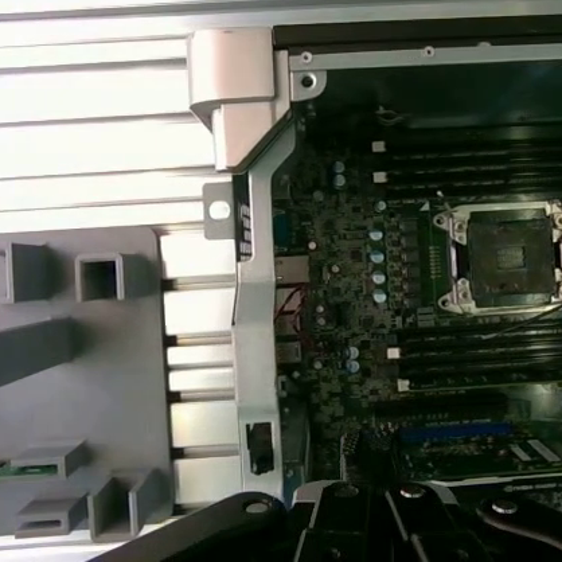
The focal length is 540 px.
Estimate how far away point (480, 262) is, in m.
0.36
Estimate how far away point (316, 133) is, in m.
0.35
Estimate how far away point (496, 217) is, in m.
0.36
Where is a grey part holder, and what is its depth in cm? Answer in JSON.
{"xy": [28, 262], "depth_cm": 35.0}
